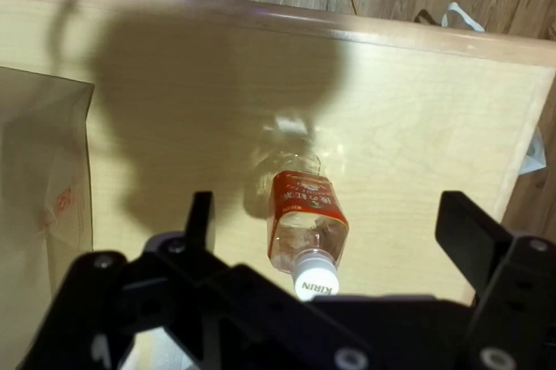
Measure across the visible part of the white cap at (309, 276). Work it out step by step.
Real span ~ 3.0 cm
Edge pixels: (293, 280), (336, 270)
Apparent span = sqrt((336 - 293)**2 + (280 - 270)**2) = 44 px
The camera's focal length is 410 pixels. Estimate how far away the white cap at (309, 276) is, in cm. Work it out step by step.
Depth = focal length * real span / apparent span = 410 * 3.0 / 44 = 28.0 cm
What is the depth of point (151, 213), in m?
0.505
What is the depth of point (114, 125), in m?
0.466
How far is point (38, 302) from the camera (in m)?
0.390
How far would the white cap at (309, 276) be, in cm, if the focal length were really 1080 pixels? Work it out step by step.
Depth = focal length * real span / apparent span = 1080 * 3.0 / 44 = 73.6 cm
